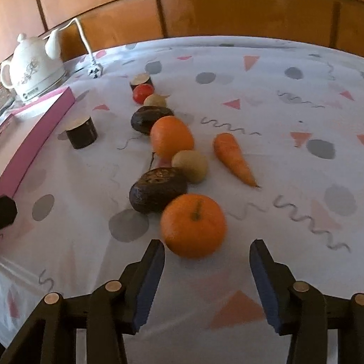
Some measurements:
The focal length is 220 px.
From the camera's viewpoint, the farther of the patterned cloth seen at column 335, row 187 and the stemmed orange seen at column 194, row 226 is the patterned cloth.
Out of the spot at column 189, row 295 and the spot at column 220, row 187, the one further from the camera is the spot at column 220, row 187.
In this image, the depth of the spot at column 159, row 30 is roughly 42.5 centimeters.
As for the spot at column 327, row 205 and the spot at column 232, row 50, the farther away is the spot at column 232, row 50.
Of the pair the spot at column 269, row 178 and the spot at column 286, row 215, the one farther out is the spot at column 269, row 178.
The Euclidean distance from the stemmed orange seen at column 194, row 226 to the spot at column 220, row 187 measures 6.5 centimeters.
